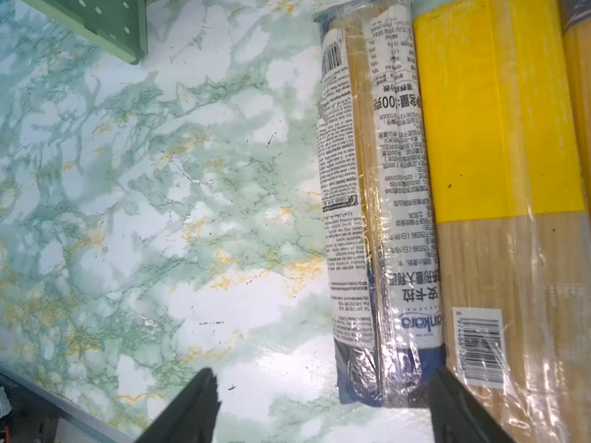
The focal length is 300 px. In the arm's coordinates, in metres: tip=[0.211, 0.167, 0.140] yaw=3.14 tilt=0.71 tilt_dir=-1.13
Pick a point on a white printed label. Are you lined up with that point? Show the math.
White printed label: pixel (338, 150)
Going straight down, the gripper lands at: (370, 328)
Offset right in the image ≈ -0.019 m
Offset up in the image ≈ 0.109 m
Image right, in the arm's axes = (cos(yaw), sin(yaw)) = (cos(3.14), sin(3.14)) = (-1.000, 0.002)
Image up, in the arm's axes = (-sin(yaw), cos(yaw)) = (-0.002, -1.000)
Move = offset right · image right + offset up · image up = -0.019 · (-1.000, 0.002) + 0.109 · (-0.002, -1.000) = (0.019, -0.109) m
New position = tip + move = (0.211, 0.167) + (0.019, -0.109) = (0.230, 0.058) m
Length of the move = √(0.019² + (-0.109)²) = 0.111 m
Lined up (within 0.02 m)? 0.111 ≥ 0.02, so no
